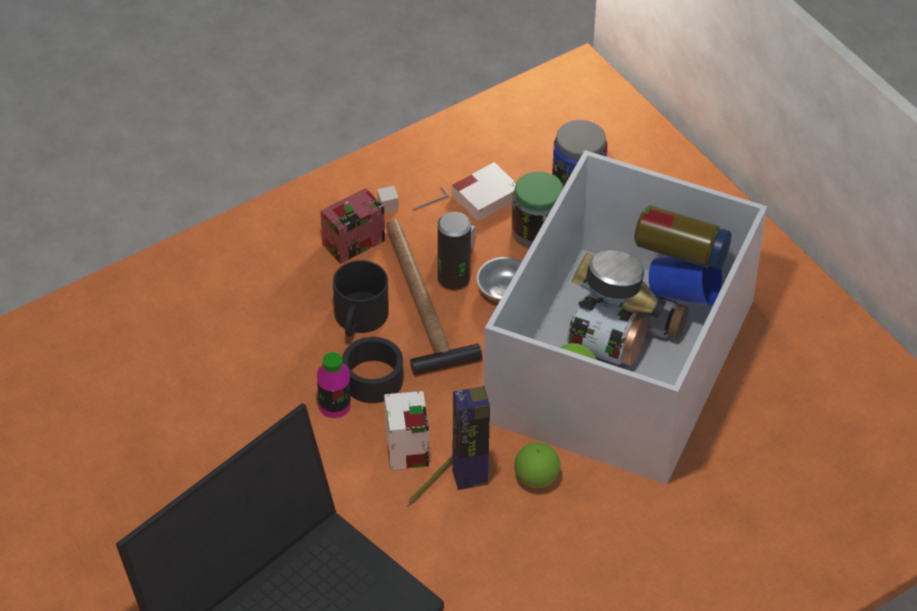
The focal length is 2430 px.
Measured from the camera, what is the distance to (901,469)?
3658 mm

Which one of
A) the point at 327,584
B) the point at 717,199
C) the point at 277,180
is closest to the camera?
the point at 327,584

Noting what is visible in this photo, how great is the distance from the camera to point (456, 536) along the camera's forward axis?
11.714 ft

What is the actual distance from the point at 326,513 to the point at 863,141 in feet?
3.263

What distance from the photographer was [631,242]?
12.747 ft

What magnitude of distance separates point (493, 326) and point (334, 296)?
355 mm

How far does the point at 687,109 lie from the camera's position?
4.123 meters

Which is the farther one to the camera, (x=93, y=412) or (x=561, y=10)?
(x=561, y=10)

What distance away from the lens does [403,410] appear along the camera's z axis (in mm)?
3601

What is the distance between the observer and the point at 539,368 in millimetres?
3562

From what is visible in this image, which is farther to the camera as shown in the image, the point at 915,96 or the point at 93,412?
the point at 915,96

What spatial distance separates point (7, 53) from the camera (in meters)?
5.453

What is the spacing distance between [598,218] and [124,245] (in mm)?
1508

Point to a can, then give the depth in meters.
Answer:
[615, 275], 3.654 meters

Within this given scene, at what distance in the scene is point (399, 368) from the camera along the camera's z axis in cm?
371.8

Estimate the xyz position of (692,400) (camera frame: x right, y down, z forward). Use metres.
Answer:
(0.348, 0.142, 3.613)

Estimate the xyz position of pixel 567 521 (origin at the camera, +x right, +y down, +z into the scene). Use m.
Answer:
(0.162, 0.320, 3.589)

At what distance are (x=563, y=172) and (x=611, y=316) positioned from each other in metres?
0.325
